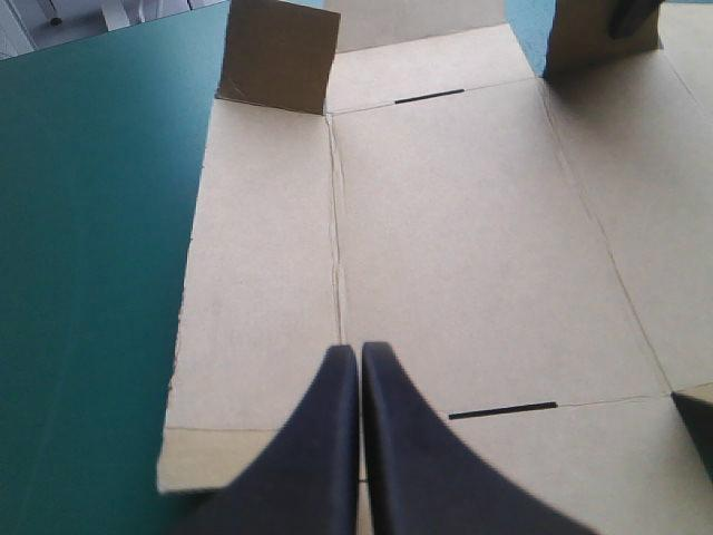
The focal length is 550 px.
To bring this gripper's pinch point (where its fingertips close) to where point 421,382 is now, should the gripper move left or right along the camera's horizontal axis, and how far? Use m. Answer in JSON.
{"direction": "right", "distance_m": 0.040}

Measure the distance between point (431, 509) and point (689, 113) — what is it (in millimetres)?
478

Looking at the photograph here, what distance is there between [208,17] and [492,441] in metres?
0.600

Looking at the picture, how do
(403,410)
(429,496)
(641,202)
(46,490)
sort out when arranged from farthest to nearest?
(641,202) > (46,490) > (403,410) > (429,496)

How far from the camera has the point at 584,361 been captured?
329mm

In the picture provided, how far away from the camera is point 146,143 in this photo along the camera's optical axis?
524 mm

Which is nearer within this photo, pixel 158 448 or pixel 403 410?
pixel 403 410

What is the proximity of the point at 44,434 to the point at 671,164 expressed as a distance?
46.5cm

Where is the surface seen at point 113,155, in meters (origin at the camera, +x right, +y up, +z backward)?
(-0.223, 0.079, -0.518)

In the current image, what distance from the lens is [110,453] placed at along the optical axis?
324mm

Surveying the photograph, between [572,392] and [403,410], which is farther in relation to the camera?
[572,392]

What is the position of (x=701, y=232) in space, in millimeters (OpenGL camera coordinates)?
(236, 5, -376)

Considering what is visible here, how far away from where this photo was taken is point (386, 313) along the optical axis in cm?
36.0

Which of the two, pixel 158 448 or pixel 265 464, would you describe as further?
pixel 158 448

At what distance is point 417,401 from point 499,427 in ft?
0.786

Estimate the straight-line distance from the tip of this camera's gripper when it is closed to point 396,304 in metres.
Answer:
0.246

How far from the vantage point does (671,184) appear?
1.326ft

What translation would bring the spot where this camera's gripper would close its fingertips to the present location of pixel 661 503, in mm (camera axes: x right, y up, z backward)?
(151, -98, -154)

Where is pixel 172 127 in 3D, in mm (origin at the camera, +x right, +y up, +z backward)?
(-175, 109, -538)

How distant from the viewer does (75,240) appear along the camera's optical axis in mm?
446

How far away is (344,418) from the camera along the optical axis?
86 mm

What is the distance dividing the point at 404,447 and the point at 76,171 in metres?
0.510

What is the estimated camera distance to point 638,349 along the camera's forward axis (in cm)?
33.0

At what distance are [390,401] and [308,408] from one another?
0.013m

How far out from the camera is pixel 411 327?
353mm

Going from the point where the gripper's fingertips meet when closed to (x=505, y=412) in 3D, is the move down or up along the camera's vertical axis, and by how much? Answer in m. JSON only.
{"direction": "down", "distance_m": 0.066}

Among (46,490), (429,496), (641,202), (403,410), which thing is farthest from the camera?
(641,202)
